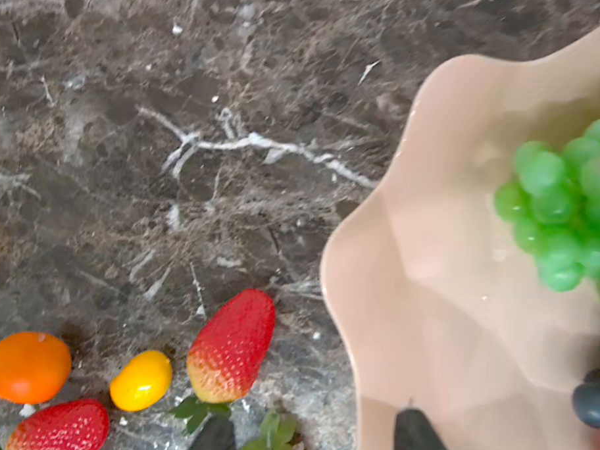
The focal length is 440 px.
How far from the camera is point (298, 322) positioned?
268mm

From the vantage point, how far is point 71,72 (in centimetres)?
31.5

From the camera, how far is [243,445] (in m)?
0.26

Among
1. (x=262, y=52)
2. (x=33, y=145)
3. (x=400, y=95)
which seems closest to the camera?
(x=400, y=95)

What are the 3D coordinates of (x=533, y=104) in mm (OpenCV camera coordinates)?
(117, -56, 212)

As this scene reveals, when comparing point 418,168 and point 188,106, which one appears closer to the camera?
point 418,168

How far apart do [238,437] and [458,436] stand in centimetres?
12.5

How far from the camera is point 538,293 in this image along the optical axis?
23.6cm

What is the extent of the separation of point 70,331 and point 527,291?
280 millimetres

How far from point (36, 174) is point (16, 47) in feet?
0.31

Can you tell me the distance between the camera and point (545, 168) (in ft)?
0.59

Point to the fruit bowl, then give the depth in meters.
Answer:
(437, 272), 0.236 meters

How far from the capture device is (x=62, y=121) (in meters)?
0.31

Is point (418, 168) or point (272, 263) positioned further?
point (272, 263)

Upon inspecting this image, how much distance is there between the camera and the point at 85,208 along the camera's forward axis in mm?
304

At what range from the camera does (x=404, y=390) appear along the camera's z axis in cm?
21.7

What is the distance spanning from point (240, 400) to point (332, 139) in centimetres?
15.7

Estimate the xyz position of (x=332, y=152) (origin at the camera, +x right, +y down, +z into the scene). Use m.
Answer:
(0.021, -0.043, 0.271)
